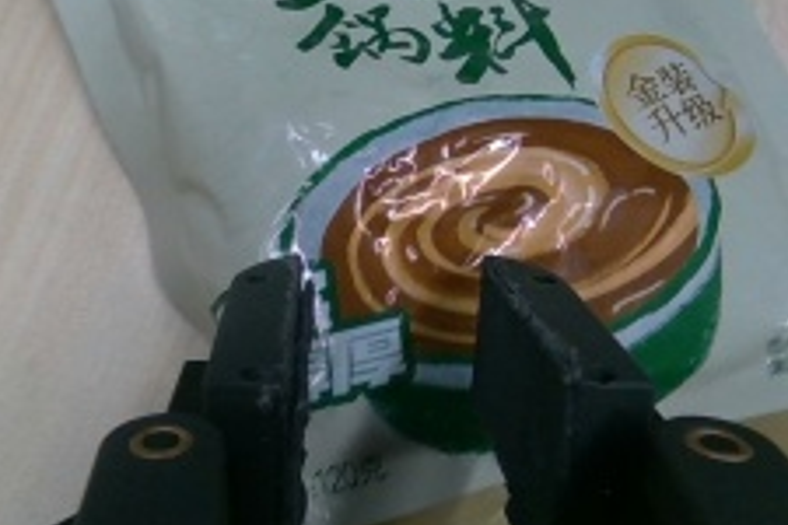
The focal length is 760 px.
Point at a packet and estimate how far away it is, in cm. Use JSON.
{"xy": [432, 68], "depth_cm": 12.6}
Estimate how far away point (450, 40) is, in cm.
13.0
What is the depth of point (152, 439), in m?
0.068
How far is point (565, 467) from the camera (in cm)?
7.1
